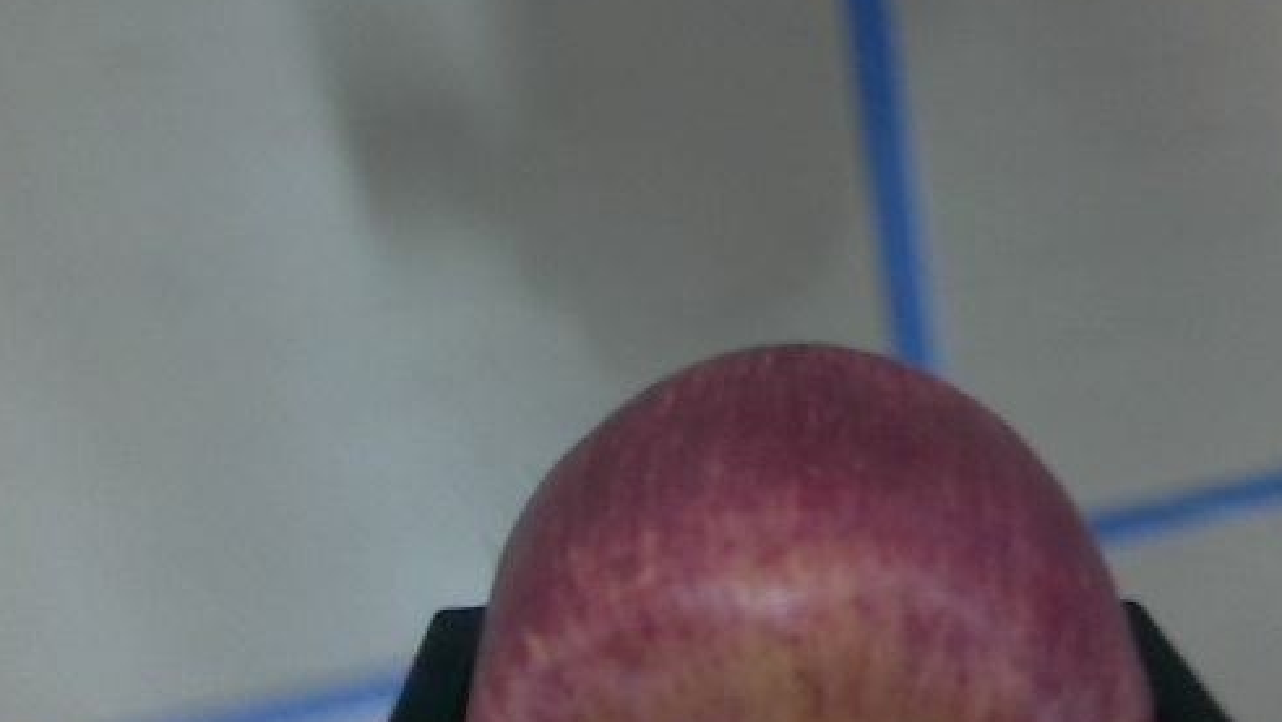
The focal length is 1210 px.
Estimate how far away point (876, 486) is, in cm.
13.7
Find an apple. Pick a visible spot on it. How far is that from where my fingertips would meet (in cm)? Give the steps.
Where the fingertips would meet: at (783, 652), depth ≈ 16.0 cm
Apple: at (801, 606), depth ≈ 13.1 cm
Ahead = object depth - fingertip depth = 13.1 - 16.0 = -2.9 cm
Right of the fingertips ≈ 0.0 cm
Down from the fingertips ≈ -1.5 cm
Straight-line distance = sqrt(ahead^2 + right^2 + down^2) = sqrt((-2.9)^2 + 0.0^2 + (-1.5)^2) = 3.3 cm
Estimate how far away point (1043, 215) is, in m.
0.267
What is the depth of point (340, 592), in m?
0.272
